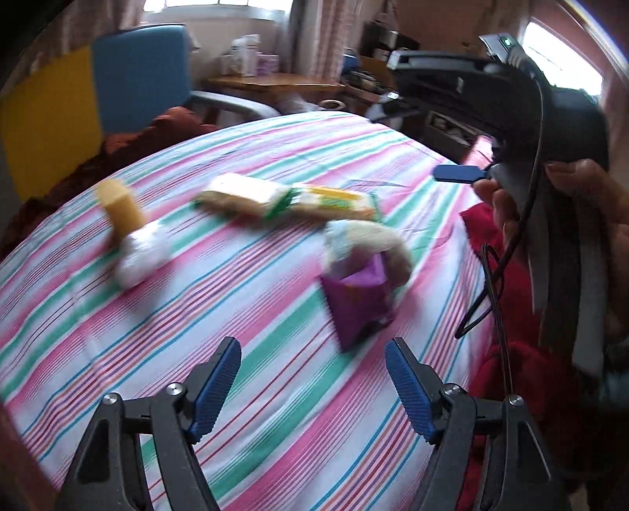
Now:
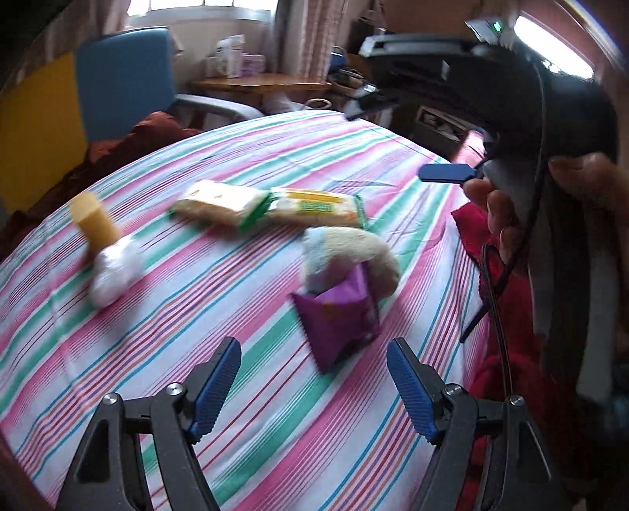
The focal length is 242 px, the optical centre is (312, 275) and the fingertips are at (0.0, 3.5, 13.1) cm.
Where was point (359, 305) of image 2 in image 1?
[378, 289]
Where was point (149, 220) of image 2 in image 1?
[175, 208]
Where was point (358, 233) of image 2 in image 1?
[376, 227]
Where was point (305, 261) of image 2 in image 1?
[328, 251]
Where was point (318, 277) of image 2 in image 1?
[341, 264]
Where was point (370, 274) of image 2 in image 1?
[387, 264]
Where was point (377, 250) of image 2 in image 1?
[393, 243]
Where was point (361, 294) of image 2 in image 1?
[380, 279]
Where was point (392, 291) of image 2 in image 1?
[406, 281]
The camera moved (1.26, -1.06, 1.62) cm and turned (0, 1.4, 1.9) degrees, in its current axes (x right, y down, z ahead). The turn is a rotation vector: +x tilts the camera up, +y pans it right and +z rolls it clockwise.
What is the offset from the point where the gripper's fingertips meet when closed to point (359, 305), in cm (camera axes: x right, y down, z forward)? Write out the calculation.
Same point in image 1: (378, 289)
Lens distortion: small
Corrected for the turn = (378, 289) rotated by (0, -1.4, -1.9) degrees = (372, 287)
Disparity in y = 287 − 305 = -18 px
Pixels from centre = 287 − 275 = 12 px
Depth = (focal length × move down − pixels from centre × move ahead) / disparity = (242 × (-1.06) − 12 × 1.62) / (-18) = (-256.52 − 19.44) / (-18) = -275.96 / (-18) = 15.3 cm
Right of the camera = (x − centre x) × depth / focal length = (359 − 312) × 15.3 / 242 = 3.0 cm
Down from the camera = (y − centre y) × depth / focal length = (305 − 275) × 15.3 / 242 = 1.9 cm
From the fingertips = (right, down, depth) − fingertips = (3.0, 1.9, 15.3) − (0.0, 3.5, 13.1) = (3.0, -1.6, 2.2) cm
Would the fingertips close on that exact spot? no
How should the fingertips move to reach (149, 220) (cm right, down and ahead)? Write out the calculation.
Same point in image 1: (175, 208)
Lens distortion: too large to triangulate
Depth by eye ≈ 22.0 cm
Right of the camera ≈ -18.2 cm
Down from the camera ≈ -6.1 cm
From the fingertips = (right, down, depth) − fingertips = (-18.2, -6.1, 22.0) − (0.0, 3.5, 13.1) = (-18.2, -9.6, 8.9) cm
Would the fingertips close on that exact spot? no
